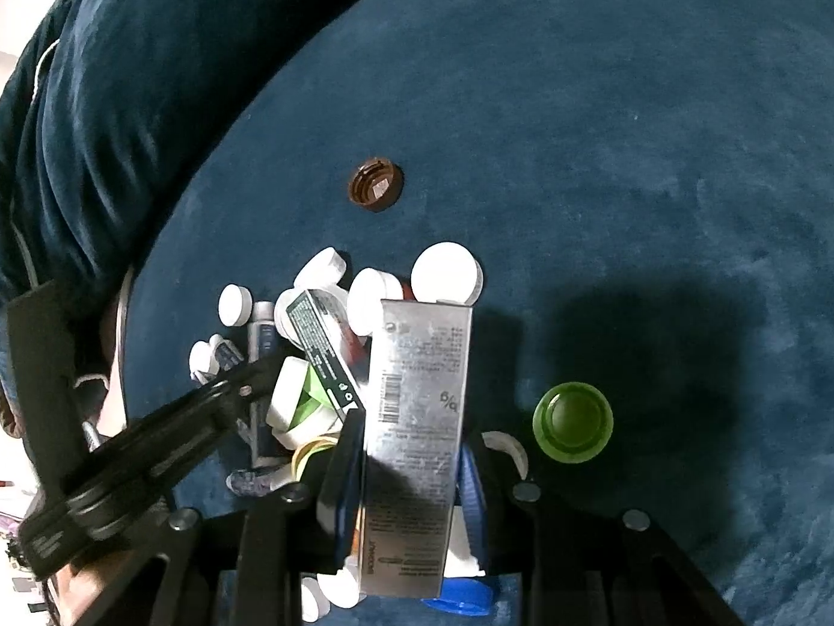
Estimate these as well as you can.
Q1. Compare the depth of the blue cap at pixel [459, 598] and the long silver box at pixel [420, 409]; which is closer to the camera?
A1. the long silver box

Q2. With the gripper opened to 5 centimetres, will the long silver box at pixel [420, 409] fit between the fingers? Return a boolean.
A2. true

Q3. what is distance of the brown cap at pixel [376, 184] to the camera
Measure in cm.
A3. approx. 19.7 centimetres

